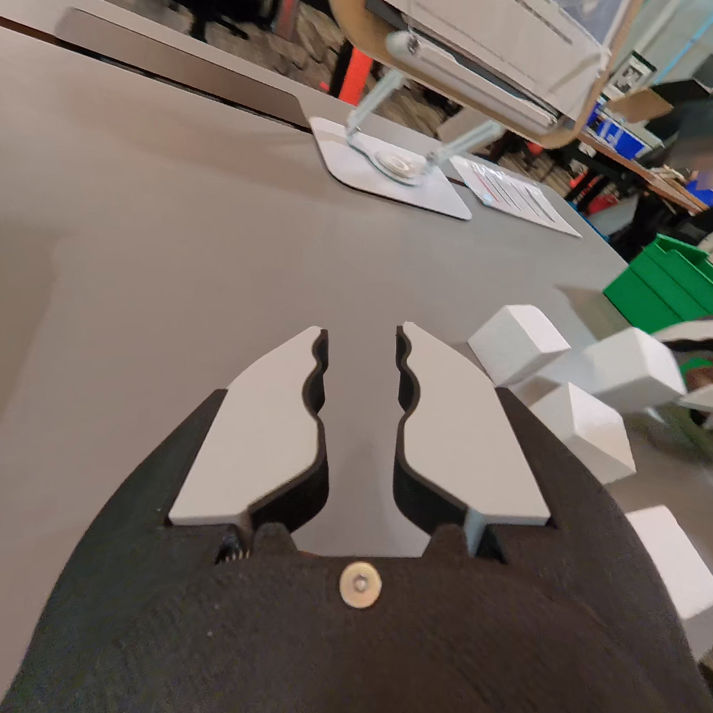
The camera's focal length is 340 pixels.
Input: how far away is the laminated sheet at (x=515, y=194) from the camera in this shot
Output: 66.9 cm
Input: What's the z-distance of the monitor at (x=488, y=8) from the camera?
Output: 29.8 cm
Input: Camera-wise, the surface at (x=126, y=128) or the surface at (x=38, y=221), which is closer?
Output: The surface at (x=38, y=221)
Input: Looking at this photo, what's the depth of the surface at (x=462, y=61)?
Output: 31.3 cm
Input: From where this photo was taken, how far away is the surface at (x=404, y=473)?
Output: 7.2 cm
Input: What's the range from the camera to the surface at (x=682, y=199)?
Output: 252.6 cm
